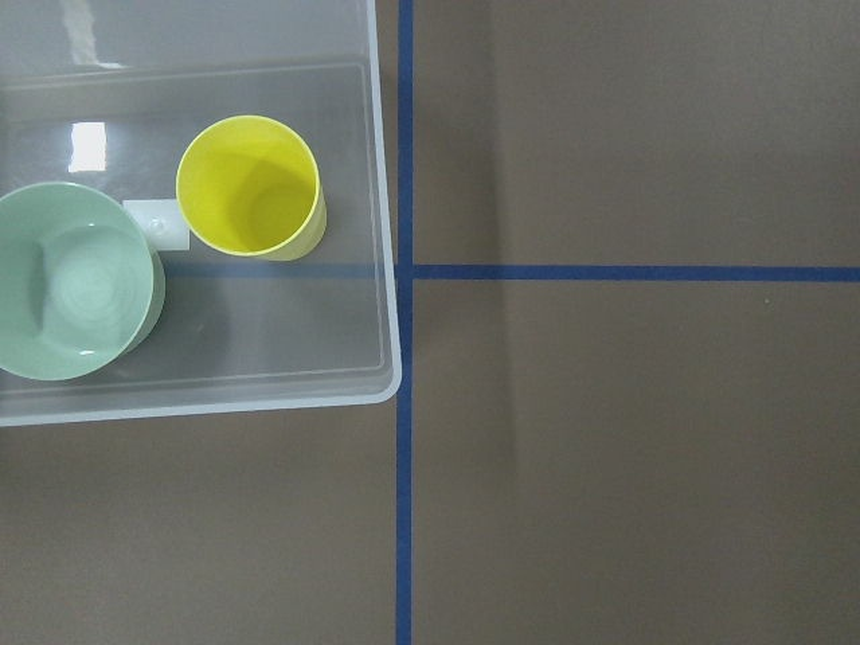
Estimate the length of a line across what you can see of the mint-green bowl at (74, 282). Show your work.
True span ≈ 11.4 cm
Opposite edges: (82, 186), (82, 375)
Span in the image = 375 - 186 = 189 px
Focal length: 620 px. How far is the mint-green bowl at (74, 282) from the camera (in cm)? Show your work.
Distance from the camera = focal length * true span / span in the image = 620 * 11.4 / 189 = 37.4 cm
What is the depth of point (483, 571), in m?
0.397
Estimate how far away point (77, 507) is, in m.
0.397
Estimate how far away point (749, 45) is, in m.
0.413
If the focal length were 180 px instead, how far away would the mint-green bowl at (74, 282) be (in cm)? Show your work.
Distance from the camera = focal length * true span / span in the image = 180 * 11.4 / 189 = 10.9 cm
